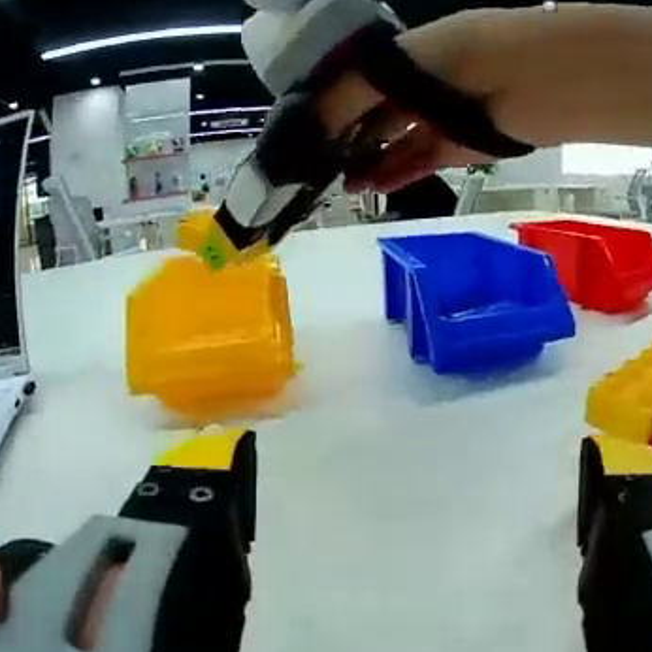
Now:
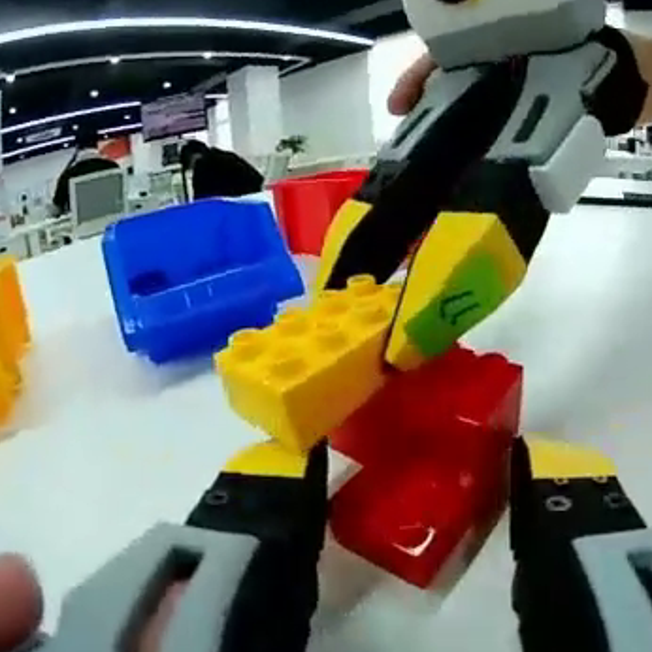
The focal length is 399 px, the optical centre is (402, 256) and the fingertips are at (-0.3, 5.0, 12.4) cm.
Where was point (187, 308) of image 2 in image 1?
[483, 334]
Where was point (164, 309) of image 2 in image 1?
[464, 332]
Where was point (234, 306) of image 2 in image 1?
[524, 338]
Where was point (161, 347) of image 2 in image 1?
[457, 363]
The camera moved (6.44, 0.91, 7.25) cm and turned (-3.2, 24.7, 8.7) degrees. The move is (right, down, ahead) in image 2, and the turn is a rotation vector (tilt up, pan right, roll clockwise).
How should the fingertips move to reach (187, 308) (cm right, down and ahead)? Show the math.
In image 1: (483, 334)
Lens distortion: too large to triangulate
Estimated depth ≈ 19.2 cm
Right of the camera ≈ -11.6 cm
Down from the camera ≈ 2.8 cm
Offset = (right, down, depth) − fingertips = (-11.6, 2.8, 19.2) − (-0.3, 5.0, 12.4) = (-11.3, -2.2, 6.8) cm
Between the fingers? no
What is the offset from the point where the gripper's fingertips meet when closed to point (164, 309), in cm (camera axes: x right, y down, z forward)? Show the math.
In image 1: (464, 332)
Lens distortion: too large to triangulate
Estimated depth ≈ 18.4 cm
Right of the camera ≈ -12.6 cm
Down from the camera ≈ 2.8 cm
Offset = (right, down, depth) − fingertips = (-12.6, 2.8, 18.4) − (-0.3, 5.0, 12.4) = (-12.3, -2.2, 6.0) cm
Between the fingers? no
